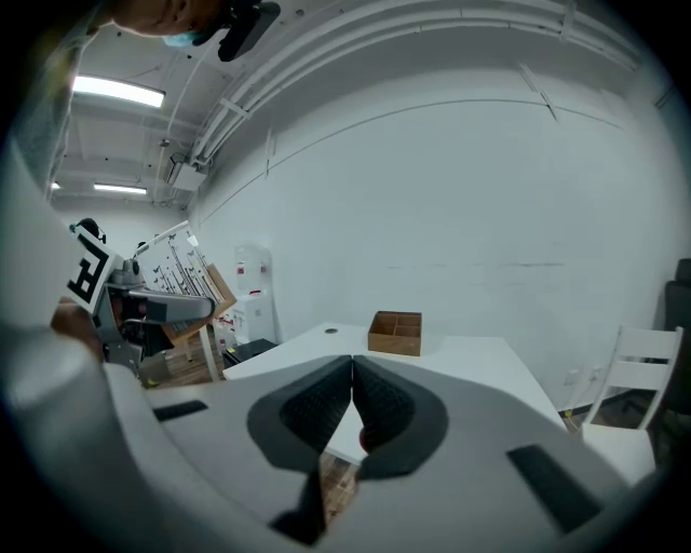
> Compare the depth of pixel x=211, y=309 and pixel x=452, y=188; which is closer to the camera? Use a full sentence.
Of the two, pixel x=211, y=309 and pixel x=452, y=188, the one nearest the camera is pixel x=211, y=309.
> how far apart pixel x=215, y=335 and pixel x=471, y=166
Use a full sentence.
Between pixel x=215, y=335 and pixel x=471, y=166, the distance is 116.3 inches.
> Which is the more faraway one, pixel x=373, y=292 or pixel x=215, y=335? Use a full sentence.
Out of pixel x=373, y=292 and pixel x=215, y=335, the one further from the camera is pixel x=215, y=335.
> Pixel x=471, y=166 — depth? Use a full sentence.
In camera coordinates, pixel x=471, y=166 has a depth of 26.3 inches.
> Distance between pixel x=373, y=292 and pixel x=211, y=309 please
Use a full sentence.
The real-world distance between pixel x=373, y=292 and pixel x=211, y=309 is approximately 34.8 inches.
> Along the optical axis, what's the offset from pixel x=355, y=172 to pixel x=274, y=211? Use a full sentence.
Pixel x=274, y=211 is farther from the camera than pixel x=355, y=172 by 15.4 inches.
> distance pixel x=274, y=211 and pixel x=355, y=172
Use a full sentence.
The distance separating pixel x=274, y=211 and pixel x=355, y=172 is roughly 32.9 inches.
